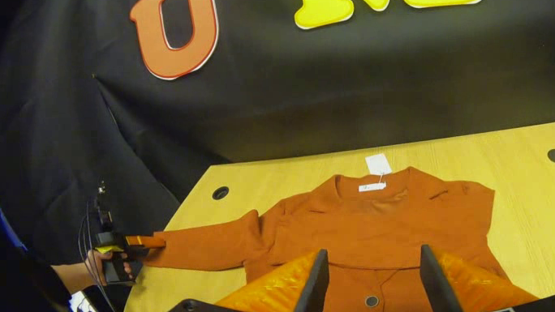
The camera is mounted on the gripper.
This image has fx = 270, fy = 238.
Seen from the camera, the rust-orange buttoned garment at x=378, y=226 lies at a depth of 401 mm.
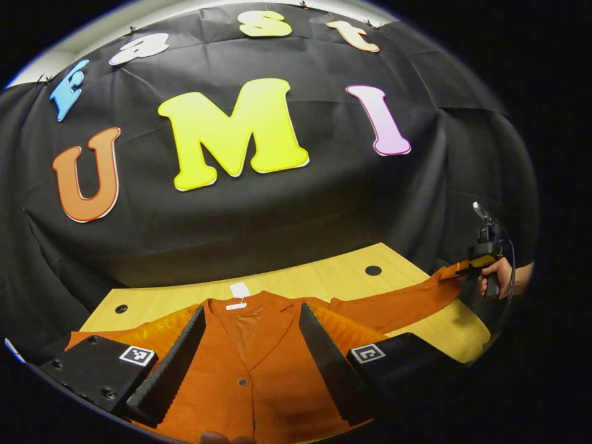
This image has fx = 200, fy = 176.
Seen from the camera, the orange buttoned garment at x=257, y=364 lies at a depth of 257 mm.
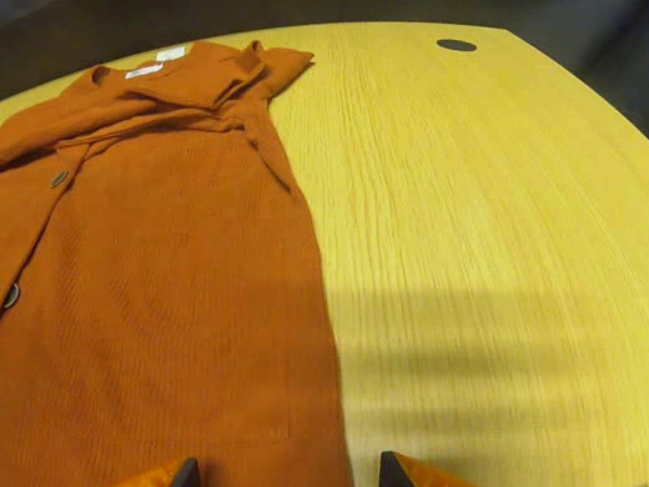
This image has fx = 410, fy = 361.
Seen from the camera, pixel x=251, y=114 lies at a depth of 330 mm.
